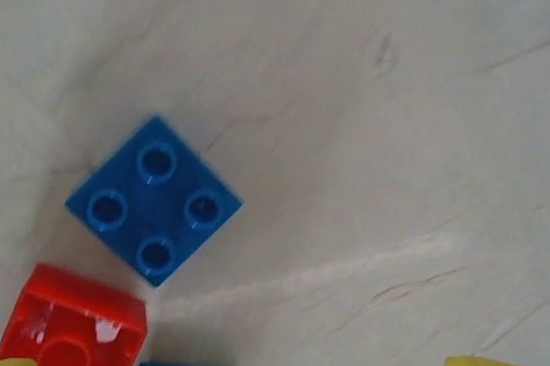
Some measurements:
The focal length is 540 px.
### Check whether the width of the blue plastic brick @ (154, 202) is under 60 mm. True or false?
True

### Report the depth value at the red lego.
129 mm

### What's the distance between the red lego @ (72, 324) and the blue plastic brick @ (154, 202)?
36 mm

